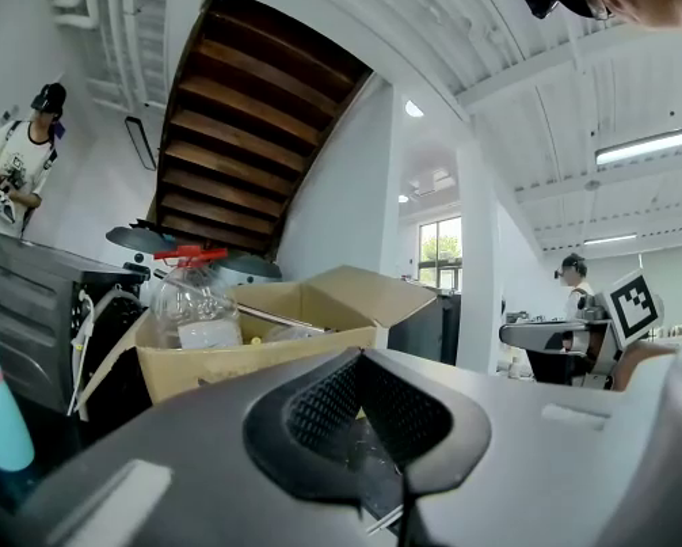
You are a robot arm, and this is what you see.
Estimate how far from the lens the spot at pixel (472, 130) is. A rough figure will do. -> 50in.
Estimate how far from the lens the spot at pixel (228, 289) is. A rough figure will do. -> 22in.
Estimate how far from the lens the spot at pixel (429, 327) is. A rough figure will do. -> 46in.
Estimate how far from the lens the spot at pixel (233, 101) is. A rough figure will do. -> 42in.
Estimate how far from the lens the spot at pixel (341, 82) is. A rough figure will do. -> 43in.
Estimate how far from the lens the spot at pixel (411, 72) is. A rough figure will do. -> 35in.
